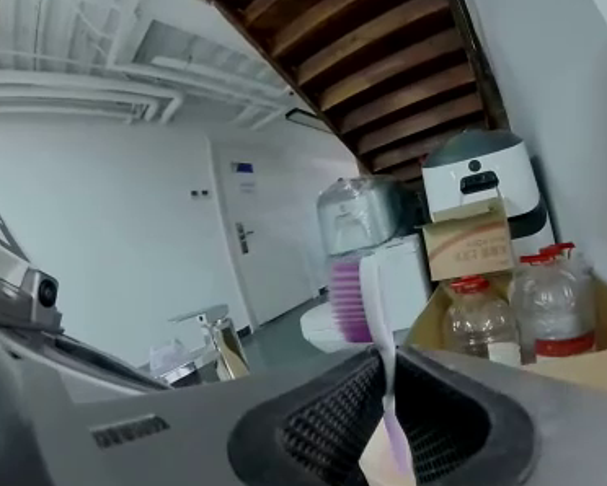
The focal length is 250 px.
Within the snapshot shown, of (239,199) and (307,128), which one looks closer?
(239,199)

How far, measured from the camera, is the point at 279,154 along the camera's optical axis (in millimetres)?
3377

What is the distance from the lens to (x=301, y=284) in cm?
331.4

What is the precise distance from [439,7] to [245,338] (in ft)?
10.625

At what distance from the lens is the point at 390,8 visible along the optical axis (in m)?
1.103

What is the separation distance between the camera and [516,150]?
0.733 metres

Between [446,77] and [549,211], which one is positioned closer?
[549,211]

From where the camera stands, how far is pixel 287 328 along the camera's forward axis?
8.650 ft

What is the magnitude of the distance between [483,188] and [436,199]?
9.27 inches

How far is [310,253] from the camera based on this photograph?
3.503 metres

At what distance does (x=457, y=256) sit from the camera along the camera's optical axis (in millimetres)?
756

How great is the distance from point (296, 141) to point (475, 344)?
356.7 centimetres

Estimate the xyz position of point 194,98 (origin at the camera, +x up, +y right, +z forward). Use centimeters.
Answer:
(156.4, -131.5, 259.9)

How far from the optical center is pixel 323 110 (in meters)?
1.883

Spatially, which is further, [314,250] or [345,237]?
[314,250]

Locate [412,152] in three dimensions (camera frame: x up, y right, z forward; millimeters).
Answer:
(869, 992, 2071)

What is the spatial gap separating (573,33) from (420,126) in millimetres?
1731

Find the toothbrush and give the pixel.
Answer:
[382, 333]
